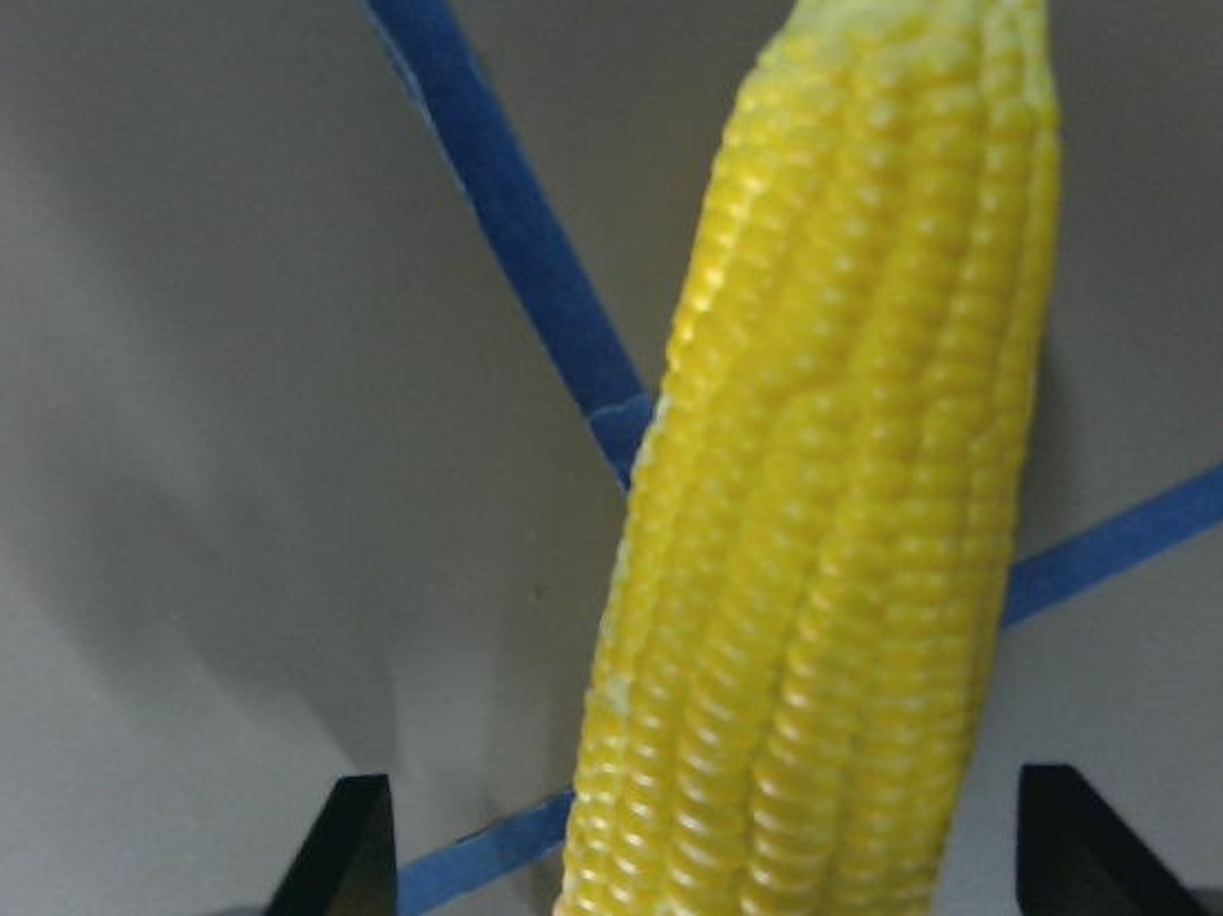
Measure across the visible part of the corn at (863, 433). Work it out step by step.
True span ≈ 4.4 cm
Edges: (659, 392), (1022, 465)
Apparent span = sqrt((1022 - 659)^2 + (465 - 392)^2) = 370 px
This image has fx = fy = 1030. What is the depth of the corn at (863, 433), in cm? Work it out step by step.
Depth = focal length * true span / apparent span = 1030 * 4.4 / 370 = 12.2 cm
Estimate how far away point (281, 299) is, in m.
0.143
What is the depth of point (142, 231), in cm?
13.8
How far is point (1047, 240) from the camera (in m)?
0.115
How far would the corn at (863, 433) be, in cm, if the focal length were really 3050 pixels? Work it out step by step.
Depth = focal length * true span / apparent span = 3050 * 4.4 / 370 = 36.3 cm
